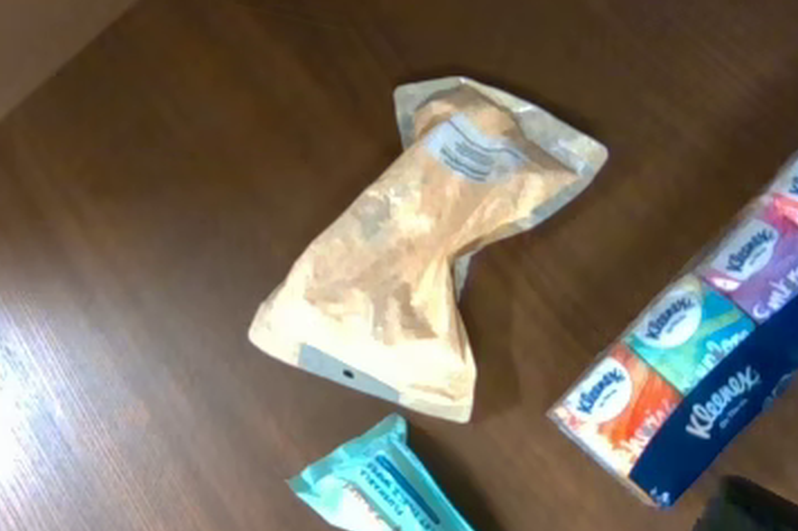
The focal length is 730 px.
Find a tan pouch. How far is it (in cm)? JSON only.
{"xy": [355, 321], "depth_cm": 44.8}
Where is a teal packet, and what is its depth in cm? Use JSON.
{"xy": [370, 489], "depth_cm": 40.8}
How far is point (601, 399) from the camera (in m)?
0.379
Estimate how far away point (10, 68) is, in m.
0.541
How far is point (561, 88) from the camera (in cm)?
48.0
